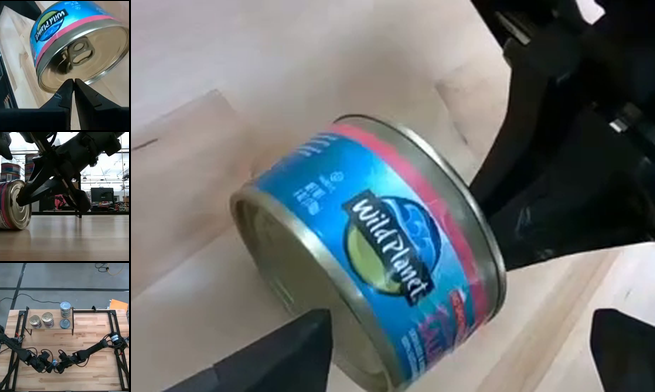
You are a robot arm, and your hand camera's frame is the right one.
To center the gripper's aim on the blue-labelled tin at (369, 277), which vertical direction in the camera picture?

up

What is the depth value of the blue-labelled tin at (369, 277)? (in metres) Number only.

0.112

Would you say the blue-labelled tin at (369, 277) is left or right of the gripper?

left

